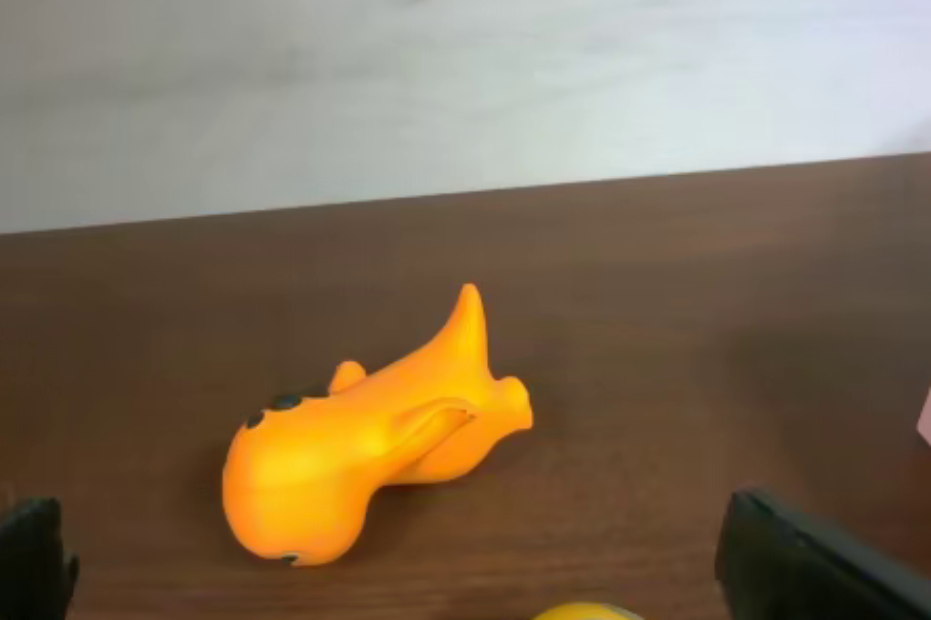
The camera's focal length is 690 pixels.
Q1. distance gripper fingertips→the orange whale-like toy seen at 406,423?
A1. Around 18.8 cm, I'd say.

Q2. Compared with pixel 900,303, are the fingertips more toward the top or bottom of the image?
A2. The fingertips are closer to the bottom edge than pixel 900,303.

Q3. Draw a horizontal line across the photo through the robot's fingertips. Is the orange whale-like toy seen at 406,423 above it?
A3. Yes.

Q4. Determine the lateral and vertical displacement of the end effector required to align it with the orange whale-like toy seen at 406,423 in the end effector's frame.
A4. Shift 0.2 cm to the right and 10.2 cm down.

